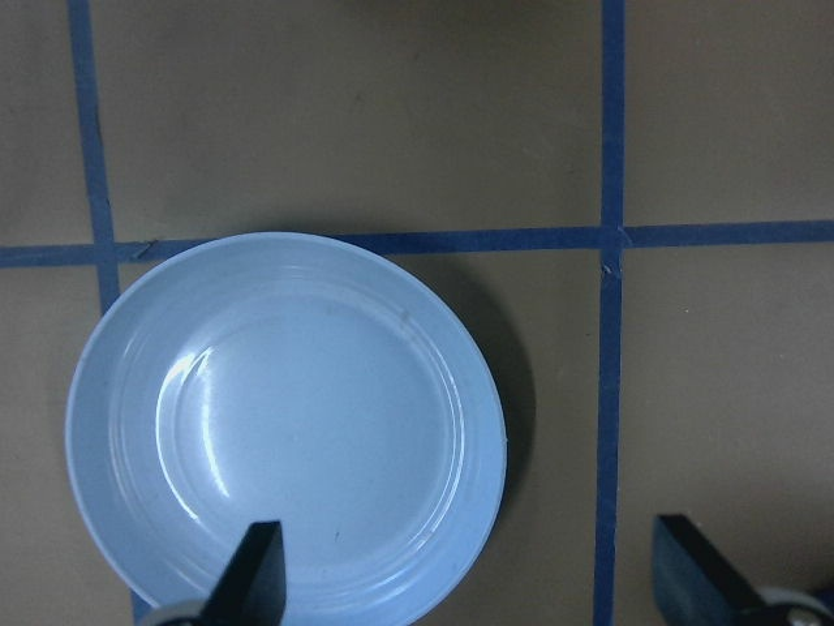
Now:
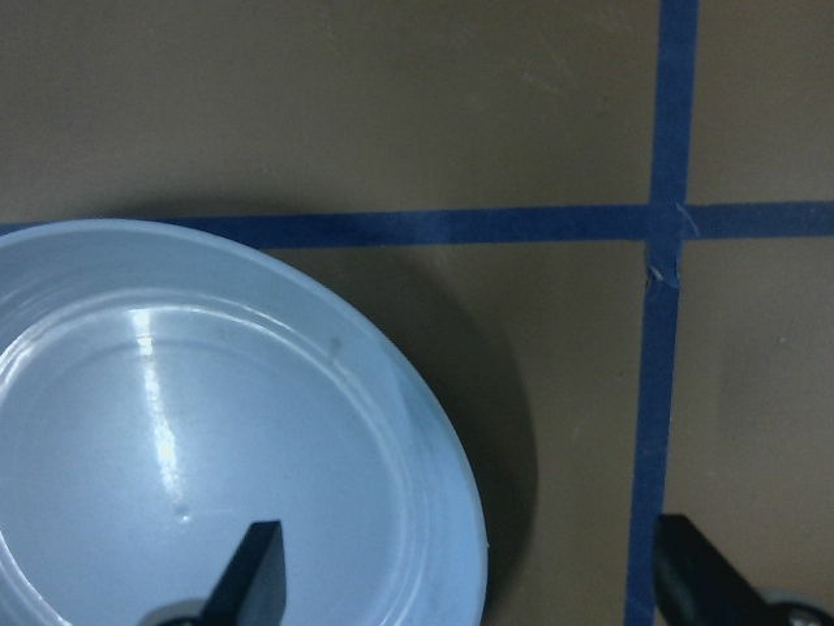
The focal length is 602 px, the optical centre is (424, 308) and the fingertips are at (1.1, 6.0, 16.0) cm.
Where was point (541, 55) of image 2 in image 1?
[533, 138]
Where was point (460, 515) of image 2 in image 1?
[487, 429]
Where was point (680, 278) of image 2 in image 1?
[622, 272]
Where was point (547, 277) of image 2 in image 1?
[540, 272]
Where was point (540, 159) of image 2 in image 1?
[533, 199]
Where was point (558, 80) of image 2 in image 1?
[543, 152]
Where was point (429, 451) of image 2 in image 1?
[465, 385]
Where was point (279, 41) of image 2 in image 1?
[374, 128]
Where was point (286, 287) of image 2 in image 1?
[380, 275]
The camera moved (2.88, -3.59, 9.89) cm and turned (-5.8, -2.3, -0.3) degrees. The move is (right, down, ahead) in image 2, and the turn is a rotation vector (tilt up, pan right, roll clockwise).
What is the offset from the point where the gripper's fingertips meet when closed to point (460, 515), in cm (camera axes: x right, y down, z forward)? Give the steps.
Same point in image 1: (487, 429)
Lens distortion: small
Without the rotation = (487, 429) rotated by (5.8, 2.3, 0.3) degrees = (510, 367)
Shift in y = 367 - 515 = -148 px
Pixels from centre = 367 - 308 = 59 px
Depth = (focal length × move down - pixels from centre × move ahead) / shift = (602 × (-3.59) - 59 × 9.89) / (-148) = (-2161.18 - 583.51) / (-148) = -2744.69 / (-148) = 18.5 cm
Right of the camera = (x - centre x) × depth / focal length = (460 - 424) × 18.5 / 602 = 1.1 cm
Down from the camera = (y - centre y) × depth / focal length = (515 - 308) × 18.5 / 602 = 6.4 cm
Offset = (right, down, depth) - fingertips = (1.1, 6.4, 18.5) - (1.1, 6.0, 16.0) = (0.0, 0.4, 2.5) cm
Is that point where the fingertips would close? no
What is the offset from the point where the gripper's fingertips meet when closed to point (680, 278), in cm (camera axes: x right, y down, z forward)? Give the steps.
Same point in image 1: (622, 272)
Lens distortion: small
Without the rotation = (622, 272) rotated by (5.8, 2.3, 0.3) degrees = (652, 210)
Shift in y = 210 - 278 = -68 px
Pixels from centre = 210 - 308 = -98 px
Depth = (focal length × move down - pixels from centre × move ahead) / shift = (602 × (-3.59) - (-98) × 9.89) / (-68) = (-2161.18 - (-969.22)) / (-68) = -1191.96 / (-68) = 17.5 cm
Right of the camera = (x - centre x) × depth / focal length = (680 - 424) × 17.5 / 602 = 7.4 cm
Down from the camera = (y - centre y) × depth / focal length = (278 - 308) × 17.5 / 602 = -0.9 cm
Offset = (right, down, depth) - fingertips = (7.4, -0.9, 17.5) - (1.1, 6.0, 16.0) = (6.3, -6.9, 1.5) cm
Is that point where the fingertips would close? no
